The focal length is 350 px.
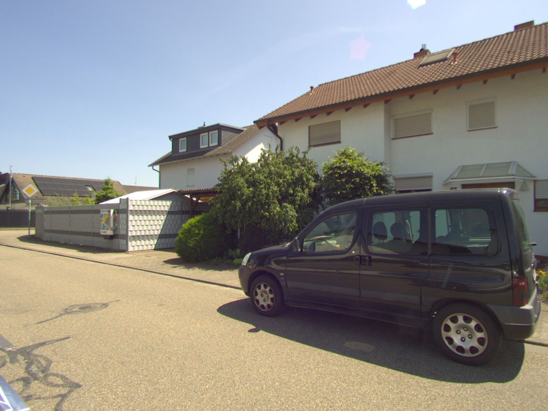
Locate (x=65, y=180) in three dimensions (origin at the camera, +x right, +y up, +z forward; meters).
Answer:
(-30.20, 3.53, 50.41)

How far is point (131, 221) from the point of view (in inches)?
545

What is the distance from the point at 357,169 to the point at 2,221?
3982 centimetres

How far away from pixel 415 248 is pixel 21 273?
393 inches

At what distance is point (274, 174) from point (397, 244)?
260 inches

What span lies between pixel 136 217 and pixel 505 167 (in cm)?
1306

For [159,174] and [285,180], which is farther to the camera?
[159,174]

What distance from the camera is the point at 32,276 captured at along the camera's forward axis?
8.81 meters

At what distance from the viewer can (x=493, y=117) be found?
35.7 feet

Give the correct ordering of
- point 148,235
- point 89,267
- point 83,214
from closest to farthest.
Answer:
1. point 89,267
2. point 148,235
3. point 83,214

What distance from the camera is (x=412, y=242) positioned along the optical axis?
12.7ft

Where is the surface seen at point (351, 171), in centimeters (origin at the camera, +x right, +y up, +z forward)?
(221, 94, 1008)

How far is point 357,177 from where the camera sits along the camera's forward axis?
1011 cm

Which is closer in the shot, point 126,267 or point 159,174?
point 126,267

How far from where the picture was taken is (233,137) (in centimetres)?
2727

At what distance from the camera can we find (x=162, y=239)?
14.9 m

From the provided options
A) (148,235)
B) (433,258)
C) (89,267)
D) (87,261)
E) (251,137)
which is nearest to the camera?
(433,258)

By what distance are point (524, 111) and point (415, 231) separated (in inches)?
359

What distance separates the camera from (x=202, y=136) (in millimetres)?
27684

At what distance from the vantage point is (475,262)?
336 cm

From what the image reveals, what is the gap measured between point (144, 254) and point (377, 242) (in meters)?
11.4

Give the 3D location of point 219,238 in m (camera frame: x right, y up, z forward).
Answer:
(-1.66, -0.97, 10.61)

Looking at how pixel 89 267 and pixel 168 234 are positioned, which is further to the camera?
pixel 168 234
